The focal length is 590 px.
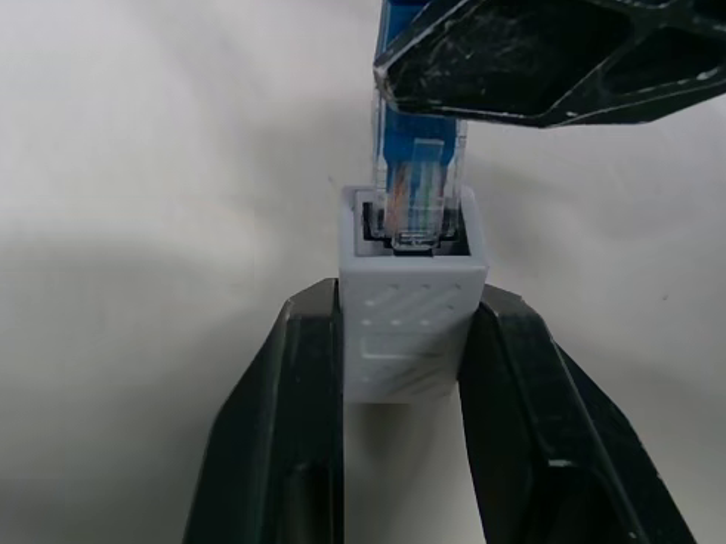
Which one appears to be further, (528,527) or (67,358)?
(67,358)

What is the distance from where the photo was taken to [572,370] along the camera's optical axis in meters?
0.074

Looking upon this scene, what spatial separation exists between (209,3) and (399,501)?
0.125 metres

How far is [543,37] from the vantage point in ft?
0.209

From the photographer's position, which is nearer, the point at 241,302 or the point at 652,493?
the point at 652,493

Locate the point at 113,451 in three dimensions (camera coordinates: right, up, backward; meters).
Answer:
(-0.040, -0.029, -0.091)

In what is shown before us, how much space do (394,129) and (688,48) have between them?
3.4cm

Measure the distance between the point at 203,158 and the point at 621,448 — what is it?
9.6 cm

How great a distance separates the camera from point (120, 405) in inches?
3.78

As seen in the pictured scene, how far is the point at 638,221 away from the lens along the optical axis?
0.131m

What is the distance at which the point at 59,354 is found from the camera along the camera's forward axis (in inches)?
3.91

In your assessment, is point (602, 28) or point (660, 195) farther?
point (660, 195)

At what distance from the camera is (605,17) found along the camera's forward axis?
62 millimetres

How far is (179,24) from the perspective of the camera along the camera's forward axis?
0.140 metres

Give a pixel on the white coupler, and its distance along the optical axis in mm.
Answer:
[411,308], 84 mm

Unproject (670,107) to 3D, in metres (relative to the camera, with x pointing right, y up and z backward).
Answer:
(0.037, 0.020, -0.070)

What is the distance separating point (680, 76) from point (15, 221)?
11.3 cm

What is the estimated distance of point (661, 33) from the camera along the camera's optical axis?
2.44 inches
